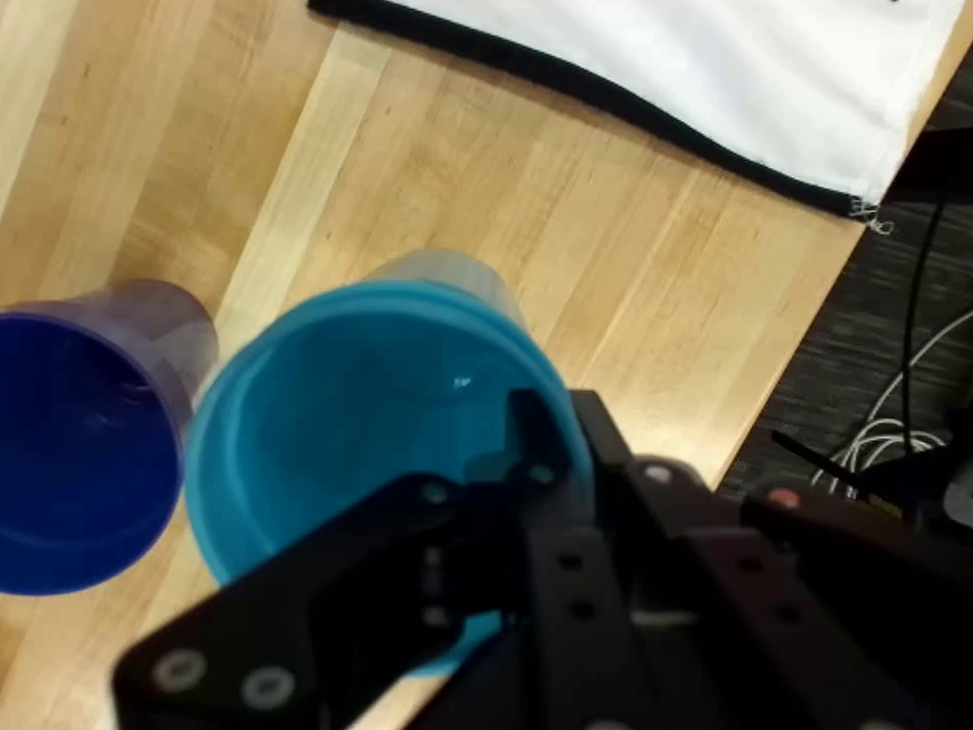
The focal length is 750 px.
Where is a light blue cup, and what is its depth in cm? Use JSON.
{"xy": [328, 405], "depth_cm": 20.2}
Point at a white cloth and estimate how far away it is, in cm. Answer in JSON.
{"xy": [789, 74], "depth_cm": 36.2}
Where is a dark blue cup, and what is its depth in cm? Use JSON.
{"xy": [30, 417], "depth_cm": 28.9}
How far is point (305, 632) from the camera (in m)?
0.088
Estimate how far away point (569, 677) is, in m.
0.074
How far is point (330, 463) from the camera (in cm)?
19.6
